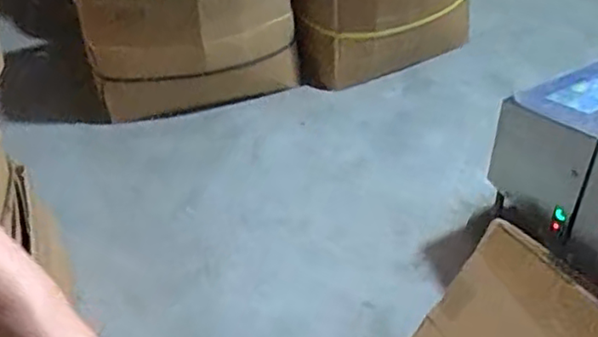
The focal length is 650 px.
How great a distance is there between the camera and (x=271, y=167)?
4.526 feet

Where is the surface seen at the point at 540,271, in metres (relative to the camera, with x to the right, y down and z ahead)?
(0.244, 0.103, 0.654)

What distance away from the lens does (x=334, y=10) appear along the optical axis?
4.518ft

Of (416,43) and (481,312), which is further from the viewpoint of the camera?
(416,43)

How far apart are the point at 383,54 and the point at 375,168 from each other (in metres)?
0.264

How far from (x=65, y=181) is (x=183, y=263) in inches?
13.04

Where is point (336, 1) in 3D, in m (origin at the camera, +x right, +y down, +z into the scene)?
(0.079, -0.353, 1.349)

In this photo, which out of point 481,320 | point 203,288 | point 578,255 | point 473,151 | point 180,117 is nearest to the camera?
point 481,320

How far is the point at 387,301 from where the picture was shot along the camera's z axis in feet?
3.648

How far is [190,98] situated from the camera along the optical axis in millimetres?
1405

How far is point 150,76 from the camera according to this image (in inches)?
54.02

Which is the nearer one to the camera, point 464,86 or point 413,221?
point 413,221

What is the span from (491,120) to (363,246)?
1.314 ft

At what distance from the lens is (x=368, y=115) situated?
1.437 meters

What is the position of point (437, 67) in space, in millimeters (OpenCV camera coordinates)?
(313, -227, 1439)

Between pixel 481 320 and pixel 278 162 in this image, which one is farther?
pixel 278 162

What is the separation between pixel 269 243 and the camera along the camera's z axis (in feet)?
4.034

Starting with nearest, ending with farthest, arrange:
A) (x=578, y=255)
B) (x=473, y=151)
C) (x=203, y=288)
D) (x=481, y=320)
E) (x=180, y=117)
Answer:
(x=481, y=320)
(x=578, y=255)
(x=203, y=288)
(x=473, y=151)
(x=180, y=117)

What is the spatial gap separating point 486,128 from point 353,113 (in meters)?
0.293

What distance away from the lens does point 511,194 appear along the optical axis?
3.543 feet

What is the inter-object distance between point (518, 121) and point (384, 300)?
15.07 inches

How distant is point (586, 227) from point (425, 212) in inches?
14.48

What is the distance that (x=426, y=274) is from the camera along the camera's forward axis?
112.7 cm
